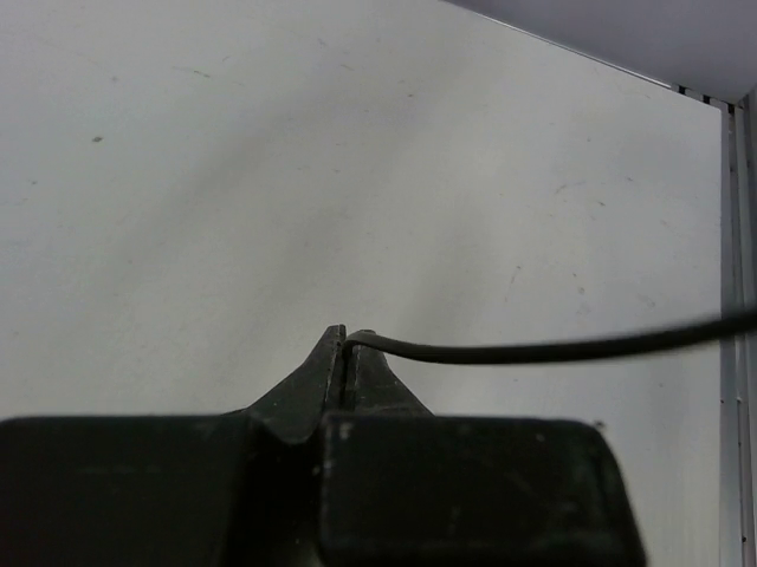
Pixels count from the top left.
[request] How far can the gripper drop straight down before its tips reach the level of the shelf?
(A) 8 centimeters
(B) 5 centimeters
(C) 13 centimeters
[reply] (C)
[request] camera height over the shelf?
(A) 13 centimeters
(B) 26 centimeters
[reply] (B)
